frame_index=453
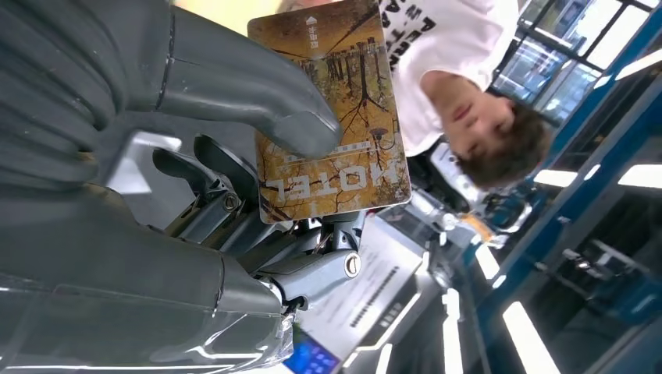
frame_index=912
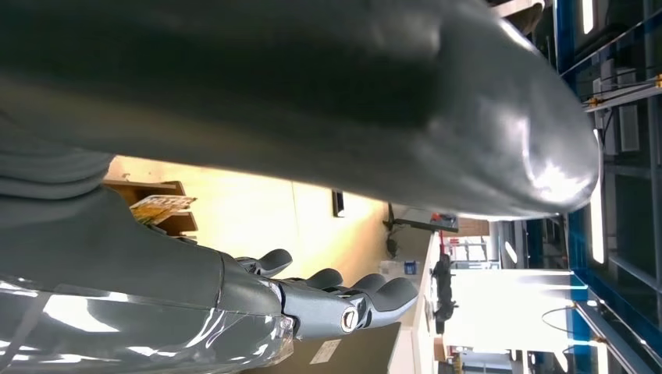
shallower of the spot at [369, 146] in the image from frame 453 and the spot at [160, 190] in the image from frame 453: The spot at [369, 146] in the image from frame 453.
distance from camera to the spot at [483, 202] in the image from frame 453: 6 feet.
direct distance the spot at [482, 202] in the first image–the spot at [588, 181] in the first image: 7 feet.
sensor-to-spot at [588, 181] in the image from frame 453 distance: 11 feet.
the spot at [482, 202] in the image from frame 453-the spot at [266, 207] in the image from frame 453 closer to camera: The spot at [266, 207] in the image from frame 453.
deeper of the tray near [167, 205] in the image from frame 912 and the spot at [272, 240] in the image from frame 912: The spot at [272, 240] in the image from frame 912.
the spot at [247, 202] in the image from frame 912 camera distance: 2 feet.
